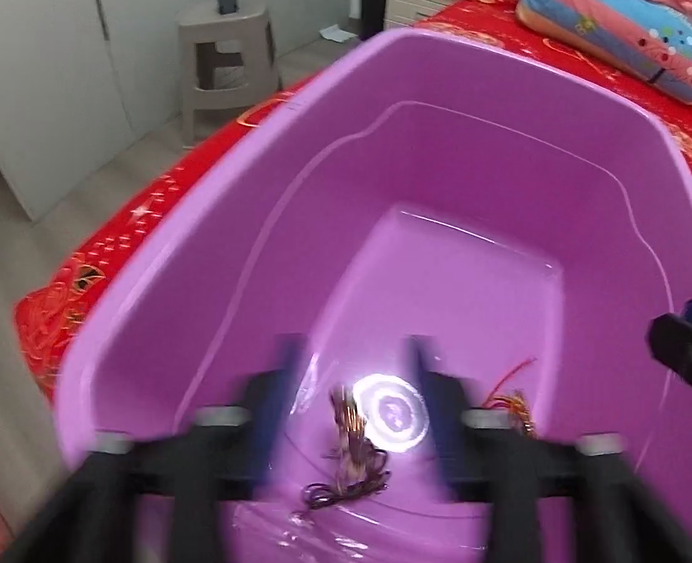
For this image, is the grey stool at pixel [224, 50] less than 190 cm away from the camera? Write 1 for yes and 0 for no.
1
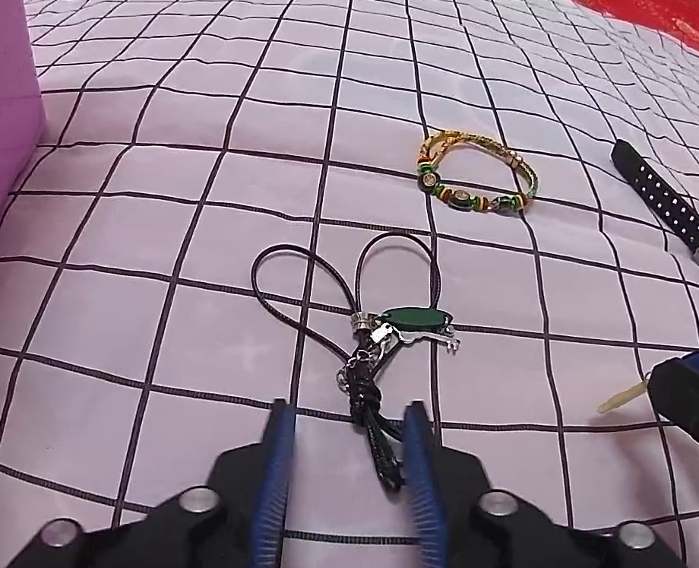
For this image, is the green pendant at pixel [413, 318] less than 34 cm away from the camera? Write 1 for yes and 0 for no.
1
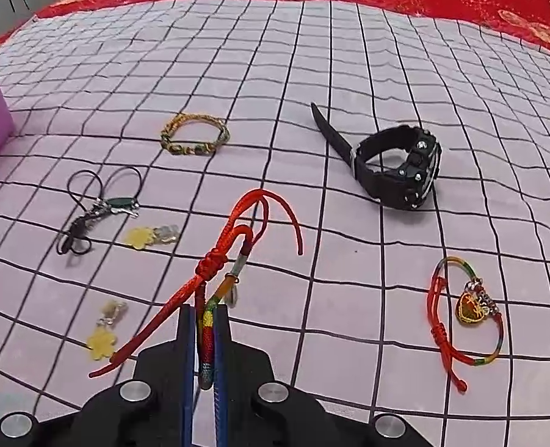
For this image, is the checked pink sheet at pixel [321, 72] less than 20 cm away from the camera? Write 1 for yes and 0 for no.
0
